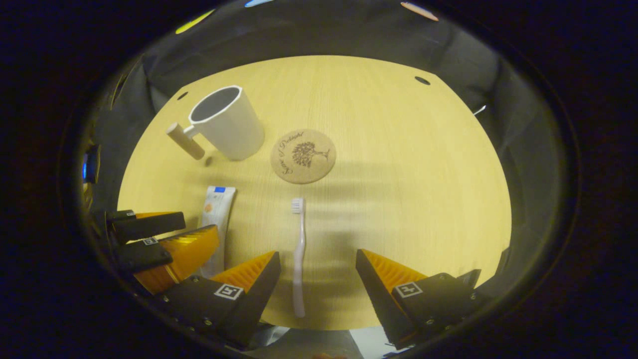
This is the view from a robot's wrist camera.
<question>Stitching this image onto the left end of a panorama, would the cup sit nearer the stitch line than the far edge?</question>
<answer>No</answer>
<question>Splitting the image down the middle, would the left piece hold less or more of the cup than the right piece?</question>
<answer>More</answer>
